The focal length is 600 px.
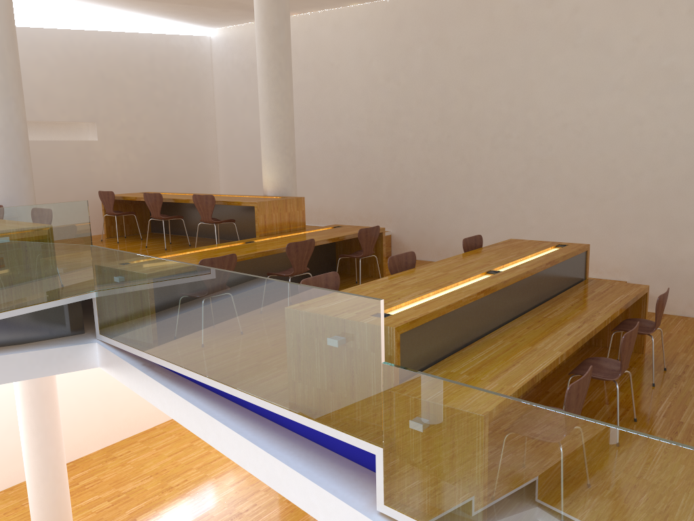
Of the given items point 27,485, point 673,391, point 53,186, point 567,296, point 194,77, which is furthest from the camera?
point 194,77

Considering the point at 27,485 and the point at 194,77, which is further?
the point at 194,77

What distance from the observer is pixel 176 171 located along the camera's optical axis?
9957mm

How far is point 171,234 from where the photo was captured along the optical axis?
877 cm

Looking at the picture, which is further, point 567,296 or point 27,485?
point 27,485

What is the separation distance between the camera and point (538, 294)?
4601 millimetres

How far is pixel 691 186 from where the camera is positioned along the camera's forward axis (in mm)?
6142

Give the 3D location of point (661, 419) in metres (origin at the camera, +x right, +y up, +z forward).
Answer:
(2.08, -1.05, 3.98)

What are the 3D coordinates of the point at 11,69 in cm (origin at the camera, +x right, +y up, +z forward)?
(-340, 193, 608)

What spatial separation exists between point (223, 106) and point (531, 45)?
5448mm

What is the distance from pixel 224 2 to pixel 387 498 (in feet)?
24.0

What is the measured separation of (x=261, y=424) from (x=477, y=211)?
4.64 metres

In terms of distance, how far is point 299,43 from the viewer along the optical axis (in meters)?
9.06

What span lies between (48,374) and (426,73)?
222 inches

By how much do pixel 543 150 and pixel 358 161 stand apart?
2720 mm

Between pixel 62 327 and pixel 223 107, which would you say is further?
pixel 223 107

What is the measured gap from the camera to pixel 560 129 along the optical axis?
687 centimetres

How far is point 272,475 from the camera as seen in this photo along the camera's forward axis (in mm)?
3641

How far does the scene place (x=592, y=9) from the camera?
255 inches

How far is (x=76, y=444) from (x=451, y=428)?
26.2 ft

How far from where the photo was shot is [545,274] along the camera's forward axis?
15.4 feet

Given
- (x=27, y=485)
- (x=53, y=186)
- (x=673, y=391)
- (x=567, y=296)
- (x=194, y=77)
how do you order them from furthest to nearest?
(x=194, y=77), (x=53, y=186), (x=27, y=485), (x=567, y=296), (x=673, y=391)

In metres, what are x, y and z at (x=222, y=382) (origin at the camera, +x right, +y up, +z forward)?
(-0.82, -0.80, 3.97)
